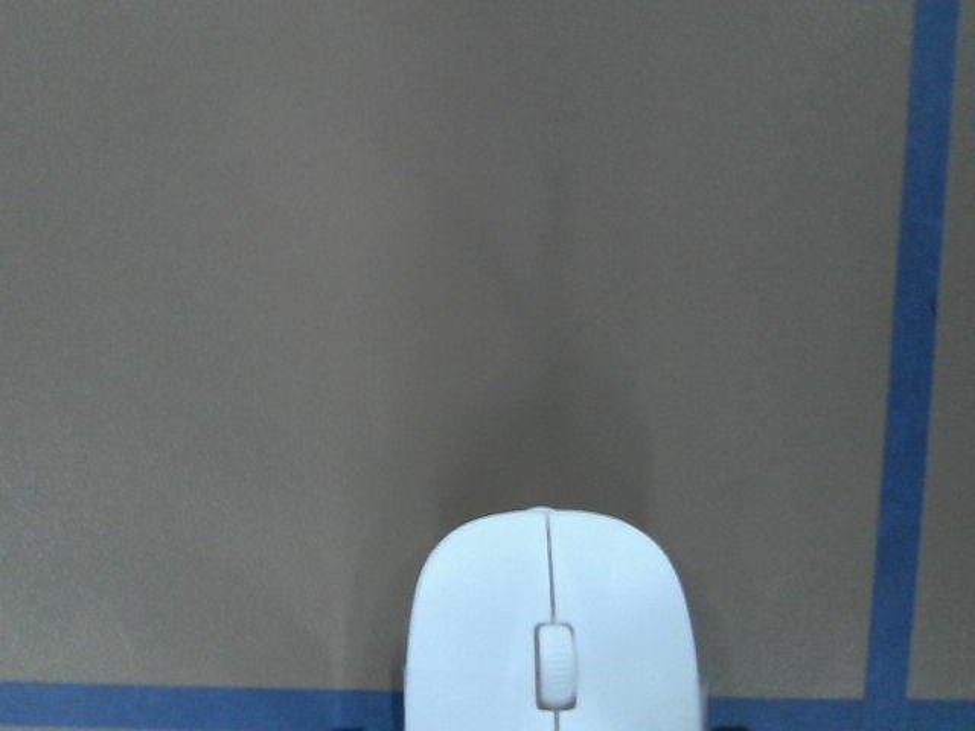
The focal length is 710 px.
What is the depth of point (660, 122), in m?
0.158
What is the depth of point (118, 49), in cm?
15.0
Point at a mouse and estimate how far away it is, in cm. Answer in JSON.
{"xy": [550, 620], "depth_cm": 12.4}
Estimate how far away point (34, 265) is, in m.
0.153
